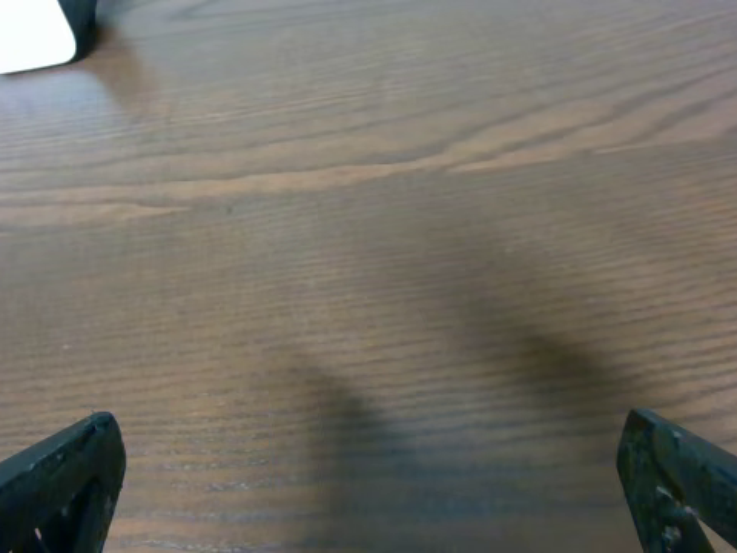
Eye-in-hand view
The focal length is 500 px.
nearer to lens (the spot at (668, 215) / the spot at (155, 480)): The spot at (155, 480).
nearer to lens (the spot at (20, 372) / the spot at (688, 125)): The spot at (20, 372).
estimated depth of the spot at (286, 383): 19.8 centimetres.
camera depth of the spot at (591, 331): 19.7 centimetres.
